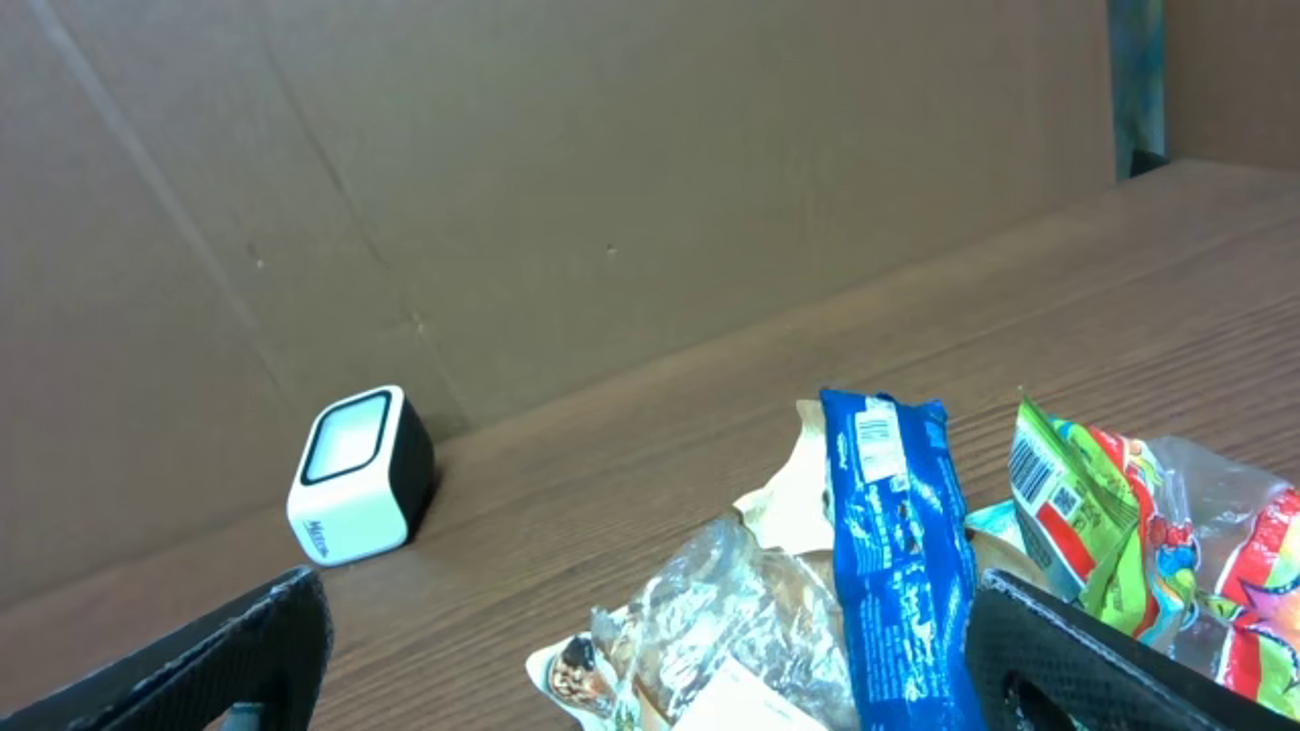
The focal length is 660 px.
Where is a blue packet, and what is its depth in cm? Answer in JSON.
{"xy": [904, 559], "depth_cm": 24.2}
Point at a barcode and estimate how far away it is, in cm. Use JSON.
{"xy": [1030, 468], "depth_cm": 26.5}
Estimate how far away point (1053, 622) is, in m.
0.07
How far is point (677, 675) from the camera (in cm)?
26.2
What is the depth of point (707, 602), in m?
0.28
